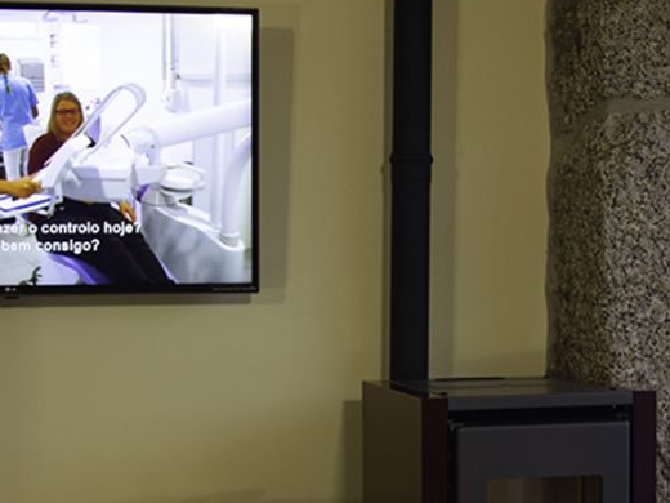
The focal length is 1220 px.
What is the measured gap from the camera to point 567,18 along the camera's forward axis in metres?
3.02

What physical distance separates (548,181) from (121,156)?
1.08 meters

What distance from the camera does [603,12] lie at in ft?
9.24

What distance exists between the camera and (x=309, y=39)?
301cm

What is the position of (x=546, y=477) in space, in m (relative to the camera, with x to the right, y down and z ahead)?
(0.43, 0.46, 2.46)

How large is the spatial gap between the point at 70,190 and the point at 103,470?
0.67 meters

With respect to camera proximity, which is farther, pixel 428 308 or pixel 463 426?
pixel 428 308

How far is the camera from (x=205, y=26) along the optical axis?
281cm

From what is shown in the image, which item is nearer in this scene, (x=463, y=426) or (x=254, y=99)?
(x=463, y=426)

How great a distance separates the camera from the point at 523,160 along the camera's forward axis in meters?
3.10

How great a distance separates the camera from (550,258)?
3092 millimetres

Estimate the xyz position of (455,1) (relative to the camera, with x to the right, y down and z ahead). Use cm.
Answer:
(30, -63, 308)

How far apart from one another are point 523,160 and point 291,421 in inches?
34.8

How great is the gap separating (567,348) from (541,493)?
569 mm

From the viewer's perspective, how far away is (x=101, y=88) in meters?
2.77

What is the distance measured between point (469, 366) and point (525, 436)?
27.1 inches

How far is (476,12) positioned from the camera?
309cm

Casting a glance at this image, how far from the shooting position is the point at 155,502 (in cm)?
294

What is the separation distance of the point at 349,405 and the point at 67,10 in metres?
1.14

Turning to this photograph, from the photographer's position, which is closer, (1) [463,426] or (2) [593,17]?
(1) [463,426]

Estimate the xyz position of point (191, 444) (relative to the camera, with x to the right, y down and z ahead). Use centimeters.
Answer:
(-35, 47, 295)
